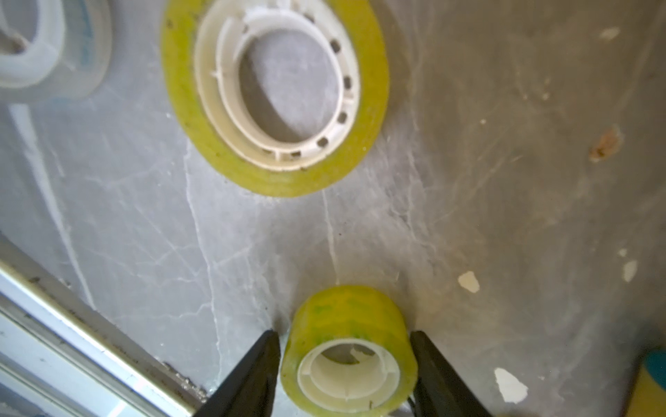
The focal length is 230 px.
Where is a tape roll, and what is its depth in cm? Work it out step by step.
Position in the image: (364, 325)
Opposite edges: (284, 351), (412, 351)
Span in pixels = 412 - 284 = 128 px
Actual span ≈ 4.3 cm
Distance = focal length * actual span / span in pixels = 230 * 4.3 / 128 = 7.7 cm
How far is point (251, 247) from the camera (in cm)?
8.3
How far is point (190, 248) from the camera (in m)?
0.08
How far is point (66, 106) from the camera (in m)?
0.07
